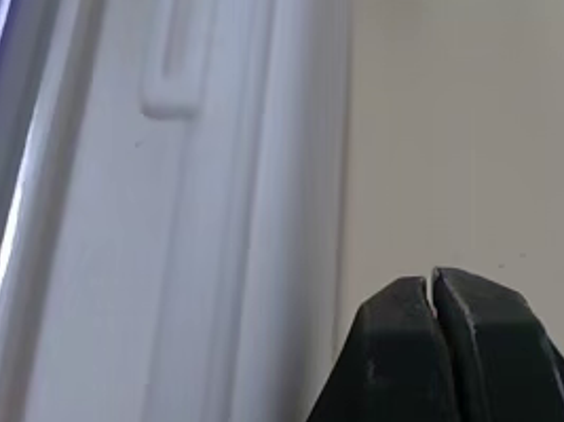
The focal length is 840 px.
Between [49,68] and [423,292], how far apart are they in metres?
0.140

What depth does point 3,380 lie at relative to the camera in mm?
171

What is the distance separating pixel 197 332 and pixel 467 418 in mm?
39

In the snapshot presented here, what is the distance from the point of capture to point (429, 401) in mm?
68

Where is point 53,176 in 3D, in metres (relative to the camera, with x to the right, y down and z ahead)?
(-0.051, -0.008, 0.191)

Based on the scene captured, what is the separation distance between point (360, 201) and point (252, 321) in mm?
119

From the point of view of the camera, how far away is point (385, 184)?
206 mm

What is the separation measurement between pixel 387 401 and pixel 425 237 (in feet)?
0.450

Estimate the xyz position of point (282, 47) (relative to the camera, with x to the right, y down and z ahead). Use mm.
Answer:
(0, -22, 112)

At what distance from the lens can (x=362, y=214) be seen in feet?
0.659

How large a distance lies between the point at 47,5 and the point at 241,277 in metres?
0.137

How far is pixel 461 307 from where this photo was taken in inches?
3.10

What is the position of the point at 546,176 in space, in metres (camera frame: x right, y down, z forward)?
(0.070, -0.009, 0.216)

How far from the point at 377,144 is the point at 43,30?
0.084 metres

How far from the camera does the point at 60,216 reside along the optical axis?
187 mm

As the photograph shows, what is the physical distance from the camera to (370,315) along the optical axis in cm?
7.9

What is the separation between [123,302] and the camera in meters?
0.180

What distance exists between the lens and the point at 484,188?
21.1 cm
